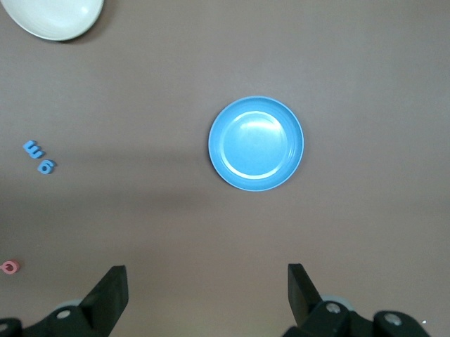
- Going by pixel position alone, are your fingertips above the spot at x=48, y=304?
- yes
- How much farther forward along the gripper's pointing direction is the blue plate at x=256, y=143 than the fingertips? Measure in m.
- 0.429 meters
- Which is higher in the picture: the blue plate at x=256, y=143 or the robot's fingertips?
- the blue plate at x=256, y=143
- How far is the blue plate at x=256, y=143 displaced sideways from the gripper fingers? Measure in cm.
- right: 7.8 centimeters
